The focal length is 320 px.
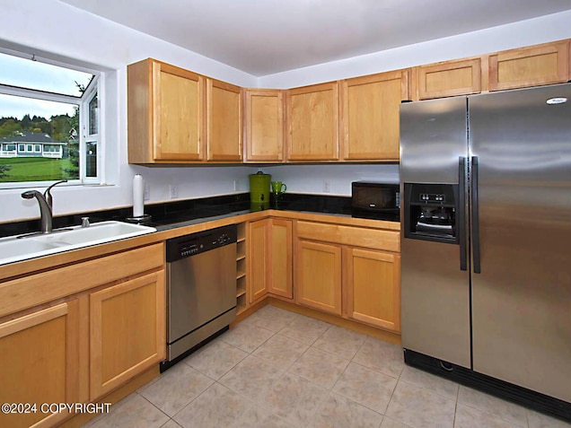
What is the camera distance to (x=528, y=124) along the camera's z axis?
1.73 metres

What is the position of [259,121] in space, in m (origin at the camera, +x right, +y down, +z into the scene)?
(-0.25, -0.90, 3.10)

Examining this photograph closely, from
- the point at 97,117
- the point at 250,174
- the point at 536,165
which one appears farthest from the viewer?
the point at 250,174

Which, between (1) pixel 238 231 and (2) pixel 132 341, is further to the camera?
(1) pixel 238 231

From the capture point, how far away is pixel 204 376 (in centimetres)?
211

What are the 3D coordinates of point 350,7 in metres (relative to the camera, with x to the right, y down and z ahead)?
(0.44, -1.38, 2.14)

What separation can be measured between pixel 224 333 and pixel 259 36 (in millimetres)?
2441

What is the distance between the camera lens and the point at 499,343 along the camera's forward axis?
1.86 meters

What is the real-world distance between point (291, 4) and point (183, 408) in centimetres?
257

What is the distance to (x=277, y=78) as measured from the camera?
3.59 m

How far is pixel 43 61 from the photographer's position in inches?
83.3

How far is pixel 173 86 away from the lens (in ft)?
7.72

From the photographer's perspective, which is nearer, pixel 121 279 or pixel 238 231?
pixel 121 279

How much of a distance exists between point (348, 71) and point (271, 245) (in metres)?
1.85

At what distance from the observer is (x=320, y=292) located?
280cm

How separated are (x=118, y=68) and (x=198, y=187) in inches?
45.6

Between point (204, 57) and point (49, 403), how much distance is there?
2865 mm

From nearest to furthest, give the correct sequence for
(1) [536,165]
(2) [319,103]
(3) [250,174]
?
(1) [536,165] < (2) [319,103] < (3) [250,174]

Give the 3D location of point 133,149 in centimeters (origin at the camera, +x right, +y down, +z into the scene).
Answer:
(-114, -48, 240)

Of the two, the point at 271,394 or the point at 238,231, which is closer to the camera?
the point at 271,394

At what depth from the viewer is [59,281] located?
1524mm

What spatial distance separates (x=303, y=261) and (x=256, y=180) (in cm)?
111

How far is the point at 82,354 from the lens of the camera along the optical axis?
1644 millimetres
